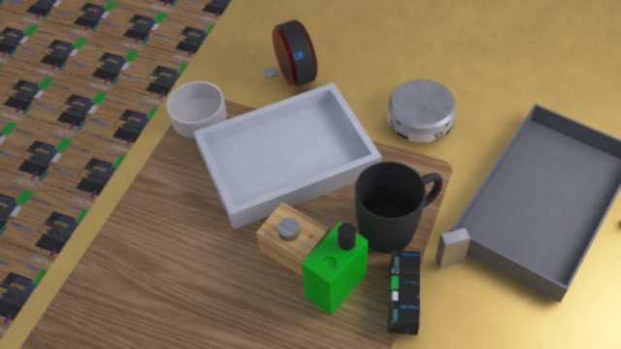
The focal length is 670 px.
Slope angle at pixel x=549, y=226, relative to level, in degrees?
0 degrees
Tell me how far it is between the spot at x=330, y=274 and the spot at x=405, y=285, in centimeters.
9.0 centimetres
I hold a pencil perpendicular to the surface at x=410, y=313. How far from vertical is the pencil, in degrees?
0 degrees
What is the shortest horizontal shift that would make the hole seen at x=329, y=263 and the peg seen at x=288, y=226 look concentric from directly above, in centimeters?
7.1 centimetres
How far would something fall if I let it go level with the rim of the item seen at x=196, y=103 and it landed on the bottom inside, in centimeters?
2.7 centimetres
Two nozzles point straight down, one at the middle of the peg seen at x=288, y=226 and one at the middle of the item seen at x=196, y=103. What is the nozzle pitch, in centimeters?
24.3 centimetres
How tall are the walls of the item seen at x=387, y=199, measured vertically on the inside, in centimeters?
7.6 centimetres
